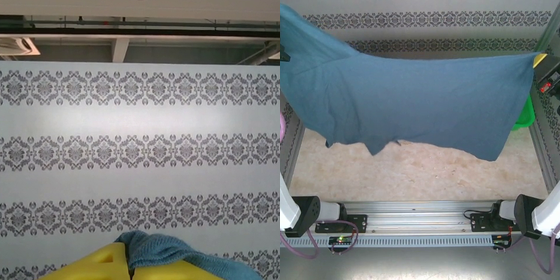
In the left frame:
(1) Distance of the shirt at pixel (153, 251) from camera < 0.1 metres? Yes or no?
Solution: Yes
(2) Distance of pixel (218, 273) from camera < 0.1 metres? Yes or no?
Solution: Yes
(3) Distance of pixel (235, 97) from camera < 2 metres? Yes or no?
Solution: Yes
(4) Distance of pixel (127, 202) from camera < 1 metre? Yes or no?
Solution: Yes
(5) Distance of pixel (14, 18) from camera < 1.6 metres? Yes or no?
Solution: No
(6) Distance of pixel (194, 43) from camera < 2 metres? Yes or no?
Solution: No
